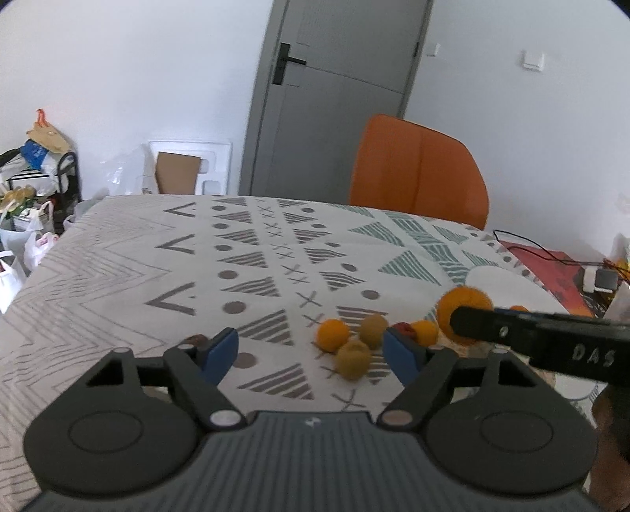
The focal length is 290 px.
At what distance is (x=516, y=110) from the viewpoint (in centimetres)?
81.6

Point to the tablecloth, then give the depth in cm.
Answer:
(118,276), 22.4 cm

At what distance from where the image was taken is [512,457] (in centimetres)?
3.9

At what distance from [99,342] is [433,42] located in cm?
185.8

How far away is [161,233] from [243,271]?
0.372ft

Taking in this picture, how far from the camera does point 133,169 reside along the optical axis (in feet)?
3.849

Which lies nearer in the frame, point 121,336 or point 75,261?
point 121,336

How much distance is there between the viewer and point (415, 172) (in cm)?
74.0

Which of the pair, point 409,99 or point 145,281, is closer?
point 145,281

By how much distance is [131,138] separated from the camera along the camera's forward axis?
4.054ft

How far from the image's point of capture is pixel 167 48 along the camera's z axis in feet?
3.365

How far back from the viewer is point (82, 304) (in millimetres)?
184

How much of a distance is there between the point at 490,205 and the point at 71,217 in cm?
195.4

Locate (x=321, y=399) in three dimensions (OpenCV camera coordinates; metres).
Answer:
(0.006, 0.090, 0.178)

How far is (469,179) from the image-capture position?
0.749m

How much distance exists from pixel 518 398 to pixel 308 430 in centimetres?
5.5

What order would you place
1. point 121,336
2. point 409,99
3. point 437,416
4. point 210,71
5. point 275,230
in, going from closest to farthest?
point 437,416
point 121,336
point 275,230
point 210,71
point 409,99

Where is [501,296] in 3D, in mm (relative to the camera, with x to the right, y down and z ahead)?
(230, 40, 303)
